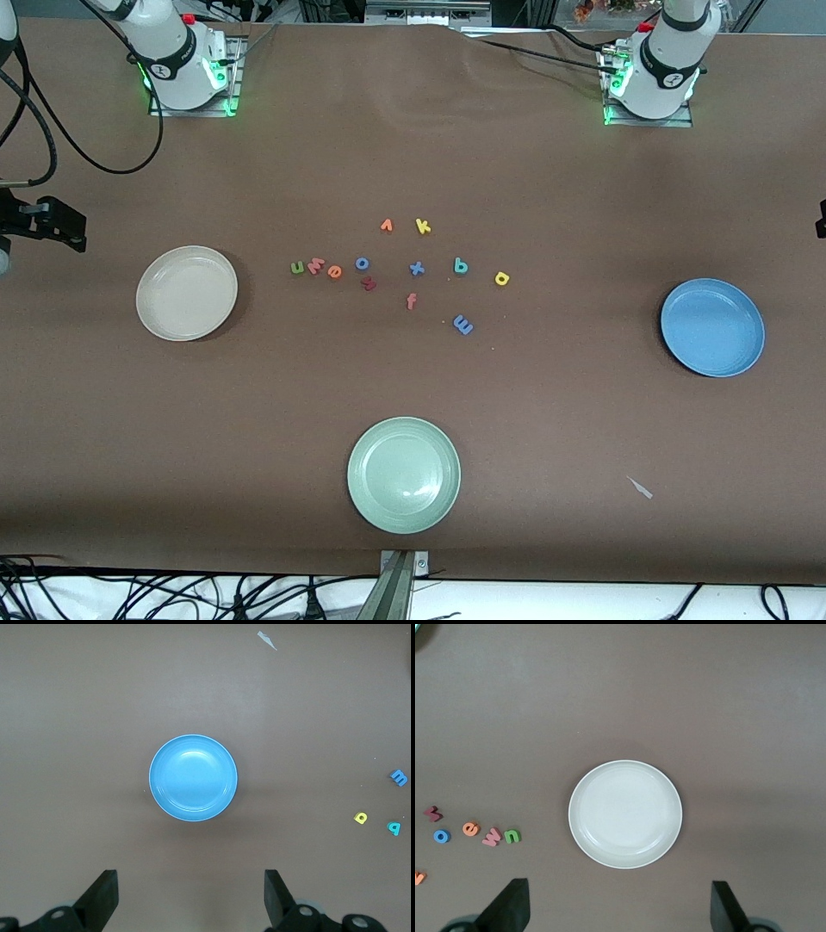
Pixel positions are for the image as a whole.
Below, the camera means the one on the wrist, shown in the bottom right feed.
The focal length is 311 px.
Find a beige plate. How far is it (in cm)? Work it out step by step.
Location: (626, 814)
Edge pixels: (567, 814), (682, 814)
Span in the image = 682 - 567 = 115 px
Physical span ≈ 20.1 cm
Distance from the camera = focal length · physical span / span in the image = 311 · 20.1 / 115 = 54.4 cm
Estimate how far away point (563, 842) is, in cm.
57.7
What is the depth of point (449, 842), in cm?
57.4
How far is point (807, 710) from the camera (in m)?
0.540
